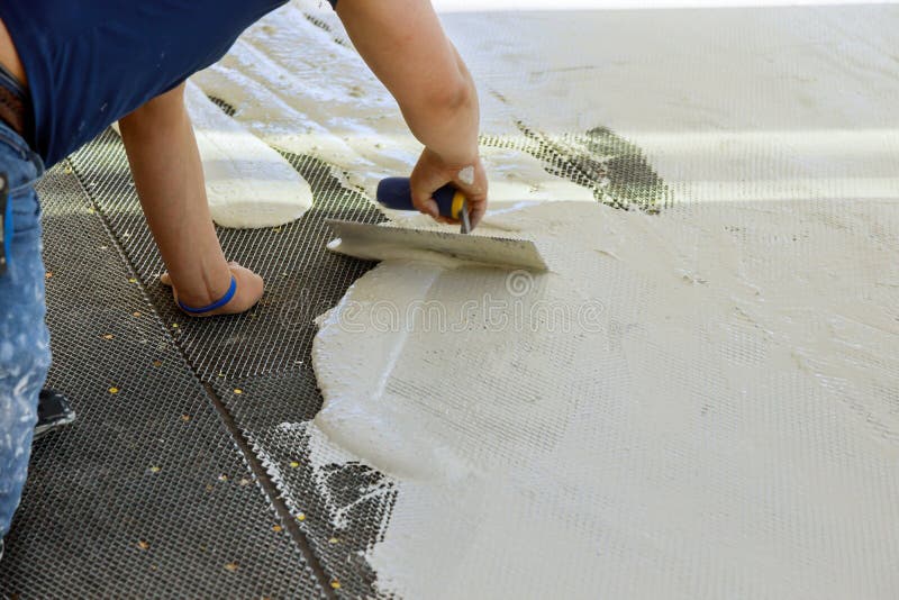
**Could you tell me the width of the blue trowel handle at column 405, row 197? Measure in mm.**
41 millimetres.

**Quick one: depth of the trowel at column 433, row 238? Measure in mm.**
1694 millimetres.

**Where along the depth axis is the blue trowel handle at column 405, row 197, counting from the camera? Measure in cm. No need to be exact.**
167 centimetres.

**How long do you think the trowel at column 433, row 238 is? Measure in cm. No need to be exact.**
28 centimetres.

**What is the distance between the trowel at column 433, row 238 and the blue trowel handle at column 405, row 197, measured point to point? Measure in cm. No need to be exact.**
7 centimetres.

